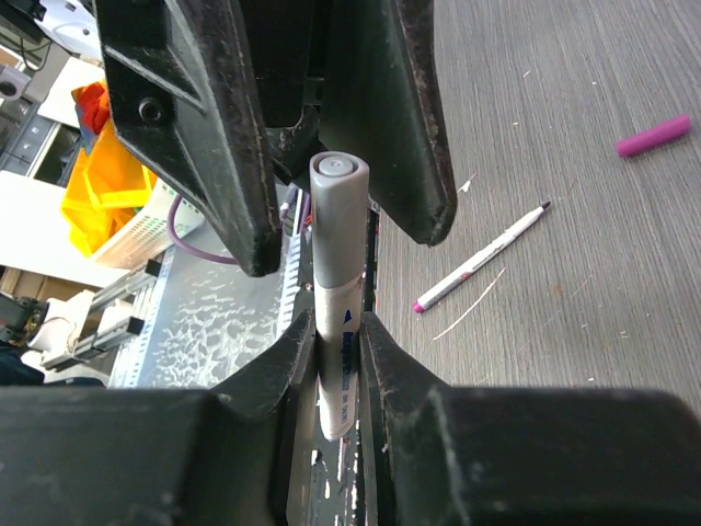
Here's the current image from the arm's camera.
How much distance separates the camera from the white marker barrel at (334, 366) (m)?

0.122 meters

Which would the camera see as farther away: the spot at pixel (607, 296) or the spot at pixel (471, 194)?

The spot at pixel (471, 194)

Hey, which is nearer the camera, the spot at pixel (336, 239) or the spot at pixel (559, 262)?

The spot at pixel (336, 239)

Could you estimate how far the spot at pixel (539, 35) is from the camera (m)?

0.404 meters

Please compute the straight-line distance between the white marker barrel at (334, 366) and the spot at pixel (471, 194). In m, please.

0.302 meters

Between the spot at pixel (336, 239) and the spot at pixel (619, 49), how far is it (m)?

0.373 meters

